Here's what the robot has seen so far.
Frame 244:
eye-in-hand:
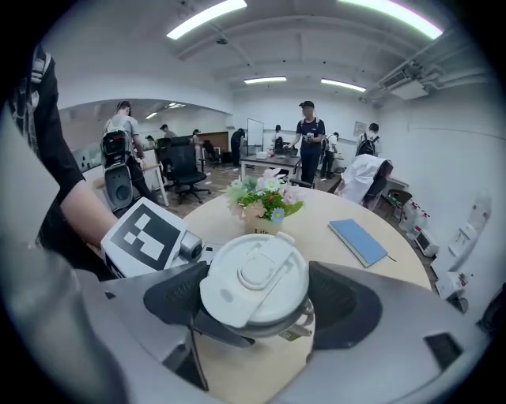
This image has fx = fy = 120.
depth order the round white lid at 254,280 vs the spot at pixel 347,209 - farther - The spot at pixel 347,209
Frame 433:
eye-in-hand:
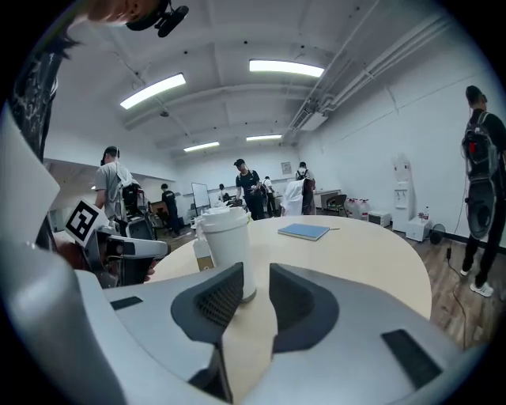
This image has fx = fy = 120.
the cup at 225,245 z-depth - 7 inches
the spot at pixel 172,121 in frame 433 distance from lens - 109 inches
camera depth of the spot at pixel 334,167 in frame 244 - 163 inches
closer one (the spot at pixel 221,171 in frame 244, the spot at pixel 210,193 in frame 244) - The spot at pixel 210,193 in frame 244
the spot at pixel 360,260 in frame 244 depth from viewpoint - 11 inches
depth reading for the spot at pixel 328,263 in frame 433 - 11 inches
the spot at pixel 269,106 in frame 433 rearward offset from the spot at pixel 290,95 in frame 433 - 24 inches
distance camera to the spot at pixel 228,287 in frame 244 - 3 inches
